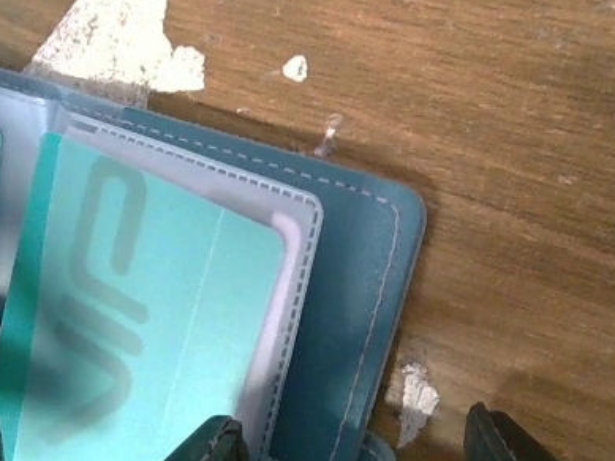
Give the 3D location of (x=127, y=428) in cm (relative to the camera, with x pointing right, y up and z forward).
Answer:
(-3.1, -3.4, 10.9)

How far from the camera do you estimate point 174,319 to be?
10.3 cm

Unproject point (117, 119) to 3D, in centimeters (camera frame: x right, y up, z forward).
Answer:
(-3.5, 2.1, 11.8)

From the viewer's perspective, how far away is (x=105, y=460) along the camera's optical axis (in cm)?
11.2

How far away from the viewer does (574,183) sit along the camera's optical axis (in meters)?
0.086

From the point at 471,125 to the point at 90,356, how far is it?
7.7cm

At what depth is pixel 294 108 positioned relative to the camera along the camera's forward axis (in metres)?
0.105

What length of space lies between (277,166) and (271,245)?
1.5cm

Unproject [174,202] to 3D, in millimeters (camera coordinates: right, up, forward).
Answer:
(-21, 4, 102)

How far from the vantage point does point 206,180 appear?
10.0 centimetres

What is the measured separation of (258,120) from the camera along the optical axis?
0.108 m

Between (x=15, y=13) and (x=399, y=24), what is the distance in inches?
3.31

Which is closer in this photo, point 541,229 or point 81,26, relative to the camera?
point 541,229

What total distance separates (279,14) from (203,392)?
64 millimetres

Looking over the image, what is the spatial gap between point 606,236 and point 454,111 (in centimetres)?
2.9

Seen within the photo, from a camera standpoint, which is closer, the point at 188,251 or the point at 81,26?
the point at 188,251

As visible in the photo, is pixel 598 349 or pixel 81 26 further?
pixel 81 26

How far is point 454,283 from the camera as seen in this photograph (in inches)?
3.73

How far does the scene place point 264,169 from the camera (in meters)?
0.103

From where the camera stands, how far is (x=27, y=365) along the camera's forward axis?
0.398ft

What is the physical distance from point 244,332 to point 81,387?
3.8 cm
